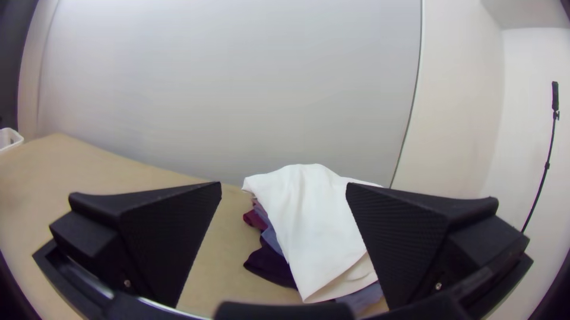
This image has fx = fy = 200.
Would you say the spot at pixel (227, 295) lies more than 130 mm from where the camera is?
yes
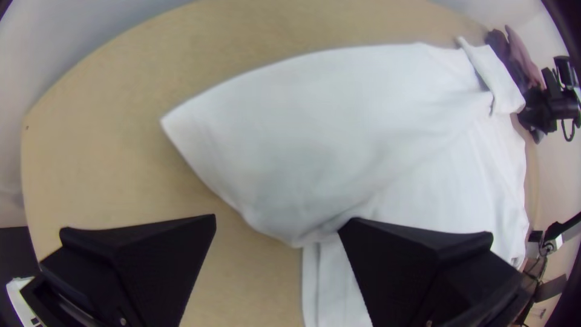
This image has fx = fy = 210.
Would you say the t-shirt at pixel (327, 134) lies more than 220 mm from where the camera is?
no
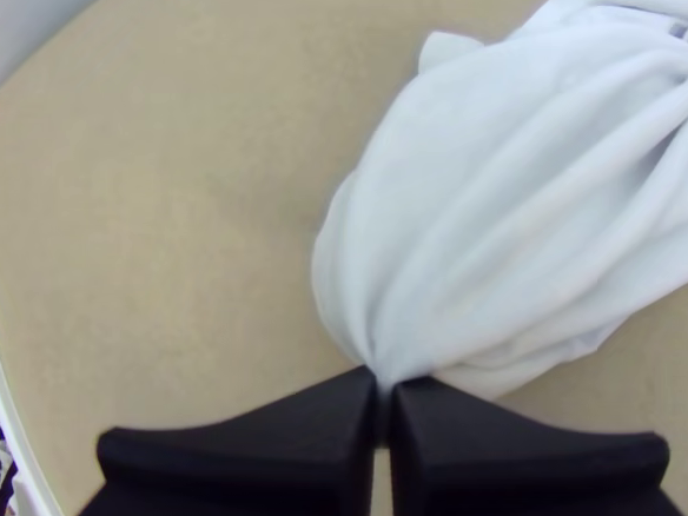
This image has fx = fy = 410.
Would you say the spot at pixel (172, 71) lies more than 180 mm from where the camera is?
yes
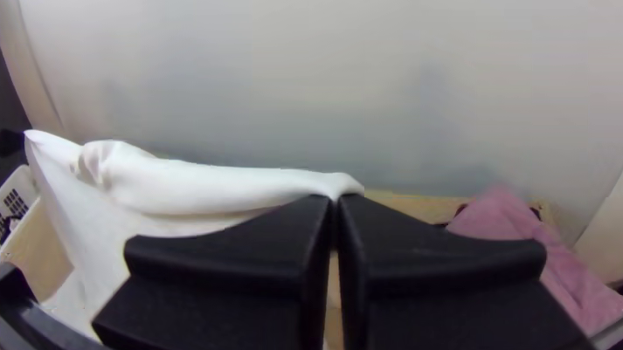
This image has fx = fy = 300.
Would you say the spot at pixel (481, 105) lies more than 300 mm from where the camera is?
yes
